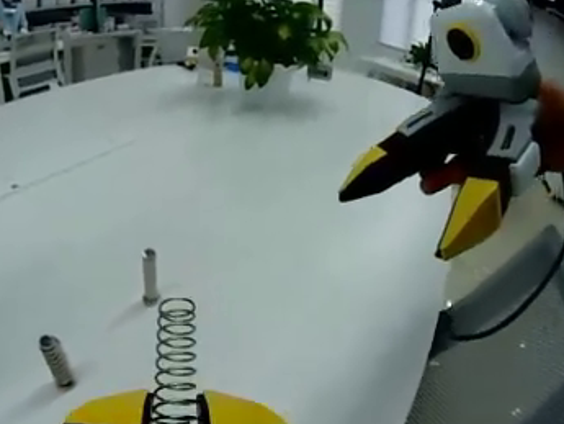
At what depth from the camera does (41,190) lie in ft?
1.363

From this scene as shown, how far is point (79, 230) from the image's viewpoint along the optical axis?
359mm

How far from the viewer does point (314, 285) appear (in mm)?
360

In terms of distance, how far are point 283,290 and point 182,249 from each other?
0.121 m

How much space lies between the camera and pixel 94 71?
8.464ft

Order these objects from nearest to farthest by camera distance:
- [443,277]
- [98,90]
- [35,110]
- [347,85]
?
[443,277] → [35,110] → [98,90] → [347,85]

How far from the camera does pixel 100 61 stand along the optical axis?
2.611 metres

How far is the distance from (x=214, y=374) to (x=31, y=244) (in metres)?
0.264

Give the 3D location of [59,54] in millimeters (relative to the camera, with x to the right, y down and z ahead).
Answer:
(-1872, -1485, 2399)

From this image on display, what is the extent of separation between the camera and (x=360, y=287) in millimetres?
372

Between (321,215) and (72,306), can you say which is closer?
(72,306)

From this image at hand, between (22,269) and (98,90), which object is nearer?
(22,269)

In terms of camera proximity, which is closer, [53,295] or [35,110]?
[53,295]

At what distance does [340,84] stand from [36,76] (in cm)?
245.9

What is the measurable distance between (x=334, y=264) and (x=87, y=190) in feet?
1.150

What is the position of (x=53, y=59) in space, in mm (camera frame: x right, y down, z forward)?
(-1863, -1390, 2297)

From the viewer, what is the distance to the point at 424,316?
1.150 ft

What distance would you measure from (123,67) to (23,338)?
10.763 ft

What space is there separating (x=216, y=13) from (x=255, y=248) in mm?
647

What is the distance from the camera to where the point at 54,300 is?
265 mm

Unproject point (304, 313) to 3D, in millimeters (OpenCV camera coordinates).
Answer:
(25, 96, 325)

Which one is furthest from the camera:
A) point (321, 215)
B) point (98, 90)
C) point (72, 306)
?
point (98, 90)

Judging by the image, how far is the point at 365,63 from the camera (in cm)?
319.4
